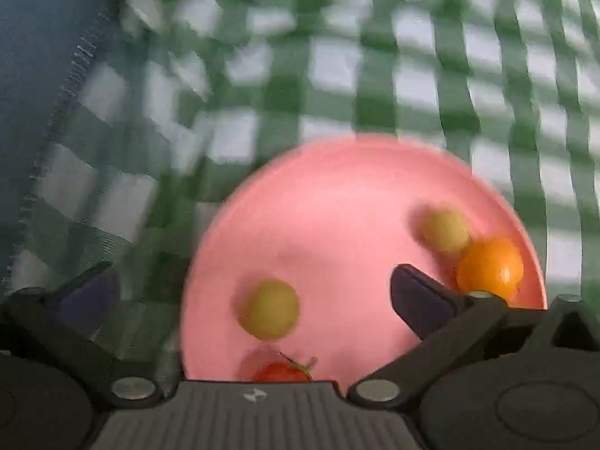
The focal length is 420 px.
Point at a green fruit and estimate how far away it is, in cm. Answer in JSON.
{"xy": [270, 314], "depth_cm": 18.3}
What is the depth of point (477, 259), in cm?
19.1
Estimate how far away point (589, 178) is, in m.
0.246
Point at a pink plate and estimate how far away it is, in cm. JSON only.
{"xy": [323, 220], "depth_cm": 21.8}
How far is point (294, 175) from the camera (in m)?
0.214
